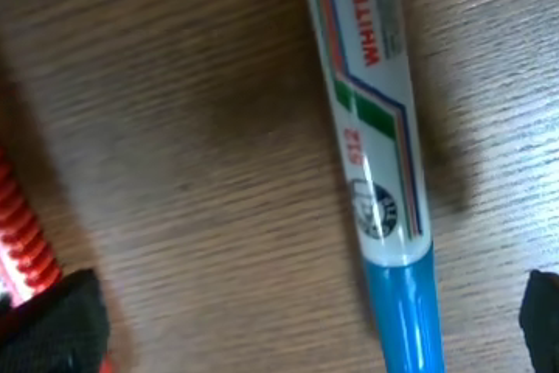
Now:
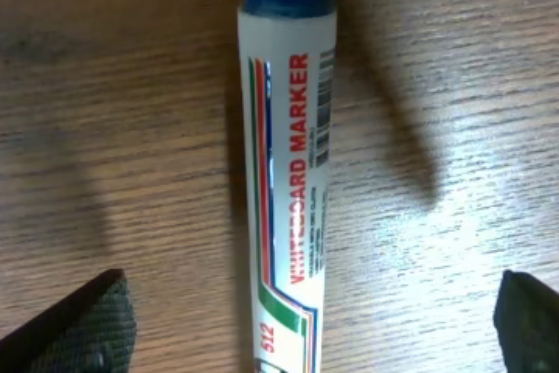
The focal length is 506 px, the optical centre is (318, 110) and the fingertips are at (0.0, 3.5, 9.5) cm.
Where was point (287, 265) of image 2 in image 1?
[357, 42]
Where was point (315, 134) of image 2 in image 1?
out of view
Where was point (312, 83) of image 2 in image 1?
out of view
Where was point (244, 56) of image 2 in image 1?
out of view
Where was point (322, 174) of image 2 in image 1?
out of view
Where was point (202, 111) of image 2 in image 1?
out of view
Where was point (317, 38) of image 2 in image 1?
out of view
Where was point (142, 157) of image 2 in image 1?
out of view
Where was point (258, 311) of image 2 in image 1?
[340, 117]
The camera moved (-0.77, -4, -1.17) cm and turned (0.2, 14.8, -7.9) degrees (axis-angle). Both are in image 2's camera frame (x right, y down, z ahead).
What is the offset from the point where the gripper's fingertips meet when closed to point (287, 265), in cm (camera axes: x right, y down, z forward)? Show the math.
In image 1: (357, 42)
Lens distortion: small
With the camera's turn undone = (357, 42) rotated by (-0.2, -14.8, 7.9) degrees = (235, 40)
Parallax in y = 40 - 265 = -225 px
Pixels from centre = 40 - 110 = -70 px
Depth = (focal length × move down - pixels from centre × move ahead) / parallax = (506 × (-4) - (-70) × (-1.17)) / (-225) = (-2024 - 81.9) / (-225) = -2105.9 / (-225) = 9.4 cm
Right of the camera = (x - centre x) × depth / focal length = (287 - 318) × 9.4 / 506 = -0.6 cm
Down from the camera = (y - centre y) × depth / focal length = (265 - 110) × 9.4 / 506 = 2.9 cm
Offset = (right, down, depth) - fingertips = (-0.6, 2.9, 9.4) - (0.0, 3.5, 9.5) = (-0.6, -0.6, -0.1) cm
Between the fingers? yes
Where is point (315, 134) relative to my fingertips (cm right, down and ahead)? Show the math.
In image 1: out of view, so can't triangulate
Depth by eye ≈ 8.4 cm
Right of the camera = (x - centre x) × depth / focal length = (315 - 318) × 8.4 / 506 = 0.0 cm
Down from the camera = (y - centre y) × depth / focal length = (134 - 110) × 8.4 / 506 = 0.4 cm
Offset = (right, down, depth) - fingertips = (0.0, 0.4, 8.4) - (0.0, 3.5, 9.5) = (0.0, -3.1, -1.1) cm
Between the fingers? no
